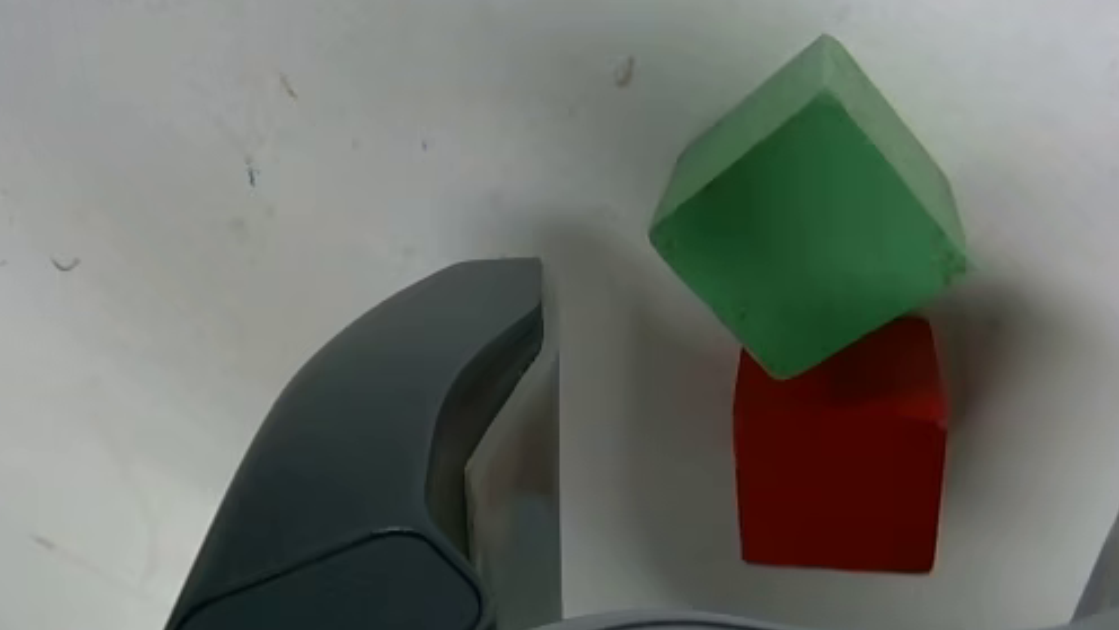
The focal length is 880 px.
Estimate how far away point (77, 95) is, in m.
0.209
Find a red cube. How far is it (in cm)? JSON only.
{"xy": [840, 445], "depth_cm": 16.6}
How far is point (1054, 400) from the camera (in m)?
0.191
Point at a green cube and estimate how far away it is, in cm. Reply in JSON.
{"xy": [806, 215], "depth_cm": 14.3}
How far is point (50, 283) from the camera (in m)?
0.244
